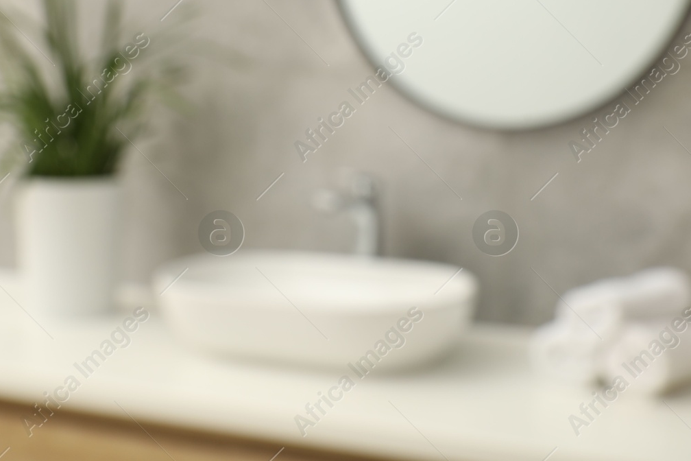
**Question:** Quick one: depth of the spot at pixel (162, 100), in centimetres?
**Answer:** 190 cm

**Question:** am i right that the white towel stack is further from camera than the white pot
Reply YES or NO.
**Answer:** NO

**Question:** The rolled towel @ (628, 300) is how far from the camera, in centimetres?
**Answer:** 148 cm

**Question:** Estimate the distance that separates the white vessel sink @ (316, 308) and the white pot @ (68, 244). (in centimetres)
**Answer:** 44 cm

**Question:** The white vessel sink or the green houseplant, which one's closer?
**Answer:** the white vessel sink

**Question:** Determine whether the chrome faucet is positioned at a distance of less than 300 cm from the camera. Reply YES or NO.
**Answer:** YES

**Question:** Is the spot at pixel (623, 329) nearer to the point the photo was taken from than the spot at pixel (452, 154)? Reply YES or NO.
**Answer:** YES

